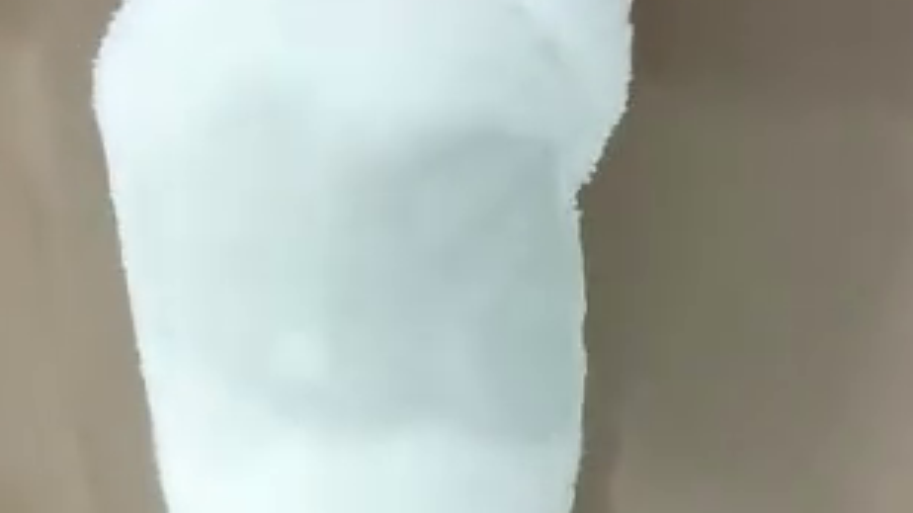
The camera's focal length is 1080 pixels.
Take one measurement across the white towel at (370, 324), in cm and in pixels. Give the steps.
Actual span ≈ 7.3 cm
Endpoints: (133, 304), (581, 343)
Apparent span = √((581 − 133)² + (343 − 304)²) = 450 px
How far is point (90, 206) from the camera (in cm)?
23.4
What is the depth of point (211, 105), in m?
0.140
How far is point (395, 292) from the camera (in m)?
0.155
